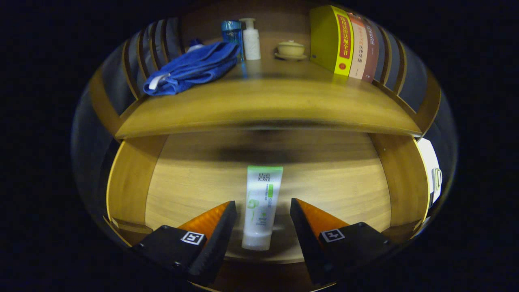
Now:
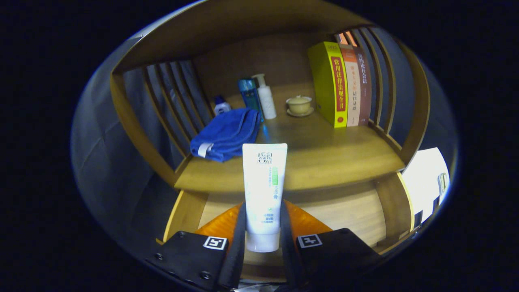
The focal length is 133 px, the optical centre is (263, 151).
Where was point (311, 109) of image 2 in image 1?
[304, 56]
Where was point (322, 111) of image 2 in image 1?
[317, 61]
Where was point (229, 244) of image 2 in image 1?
on the gripper
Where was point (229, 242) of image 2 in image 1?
on the gripper
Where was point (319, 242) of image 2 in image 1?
on the gripper
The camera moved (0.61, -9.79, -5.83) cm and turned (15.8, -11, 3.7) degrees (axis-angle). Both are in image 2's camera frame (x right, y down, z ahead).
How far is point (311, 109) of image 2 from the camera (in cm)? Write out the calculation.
Same point in image 1: (304, 56)
Lens distortion: too large to triangulate
Estimated depth ≈ 40.2 cm
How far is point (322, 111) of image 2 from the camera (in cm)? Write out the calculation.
Same point in image 1: (317, 61)
Lens distortion: too large to triangulate
Estimated depth ≈ 38.1 cm
